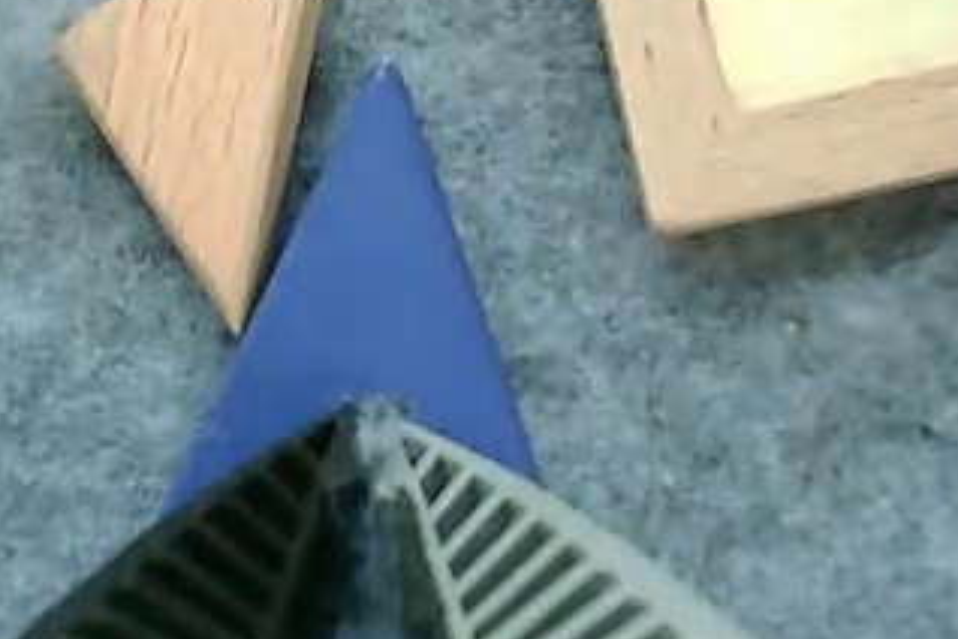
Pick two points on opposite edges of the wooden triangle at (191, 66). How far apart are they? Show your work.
Physical span: about 2.4 cm
Endpoints: (61, 39), (303, 91)
Span in the image = sqrt((303 - 61)^2 + (91 - 39)^2) = 248 px
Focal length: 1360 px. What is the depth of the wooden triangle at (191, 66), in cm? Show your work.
Depth = focal length * physical span / span in the image = 1360 * 2.4 / 248 = 13.2 cm
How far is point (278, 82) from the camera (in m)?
0.131
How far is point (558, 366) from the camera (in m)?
0.134
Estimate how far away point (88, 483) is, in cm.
14.0
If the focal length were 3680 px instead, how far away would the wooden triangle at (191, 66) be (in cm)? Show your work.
Depth = focal length * physical span / span in the image = 3680 * 2.4 / 248 = 35.6 cm
